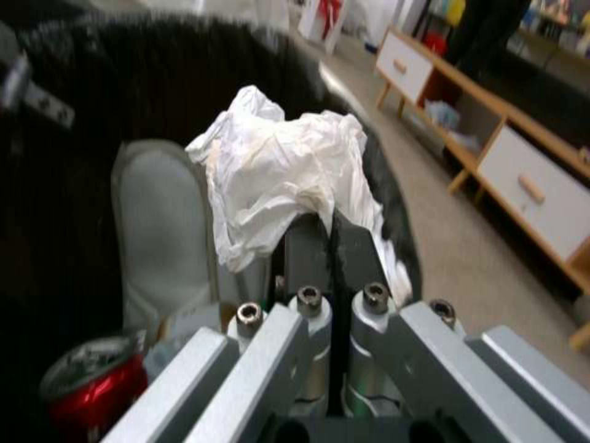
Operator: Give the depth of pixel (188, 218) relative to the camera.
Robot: roughly 25.3 centimeters
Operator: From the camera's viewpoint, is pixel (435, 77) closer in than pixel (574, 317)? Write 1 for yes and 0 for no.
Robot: 0
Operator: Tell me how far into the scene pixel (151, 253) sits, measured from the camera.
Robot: roughly 25.8 centimeters
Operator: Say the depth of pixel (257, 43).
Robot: roughly 19.9 centimeters
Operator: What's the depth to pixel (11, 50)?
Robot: roughly 16.1 centimeters
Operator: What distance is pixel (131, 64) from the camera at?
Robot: roughly 20.9 centimeters
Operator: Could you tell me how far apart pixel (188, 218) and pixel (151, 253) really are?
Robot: roughly 4.2 centimeters
